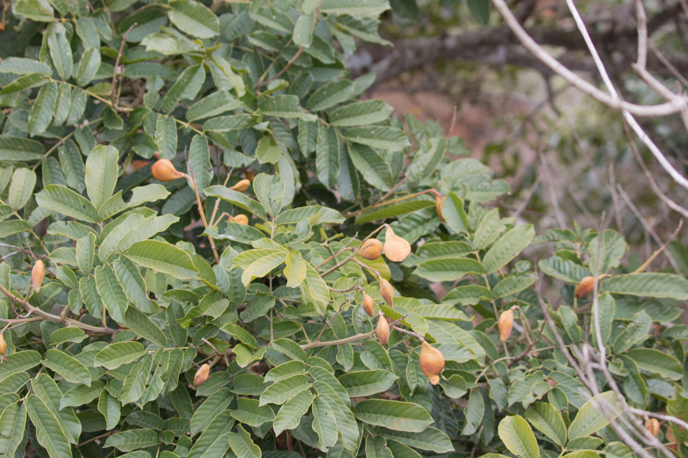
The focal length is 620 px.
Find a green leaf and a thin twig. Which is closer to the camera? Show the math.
Green leaf: pixel (395, 210), depth ~ 57.4 cm
Thin twig: pixel (647, 227), depth ~ 71.0 cm
Compare the depths: 57.4 < 71.0
Closer: green leaf
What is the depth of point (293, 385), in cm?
43.5
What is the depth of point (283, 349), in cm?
44.7
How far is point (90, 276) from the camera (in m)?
0.454
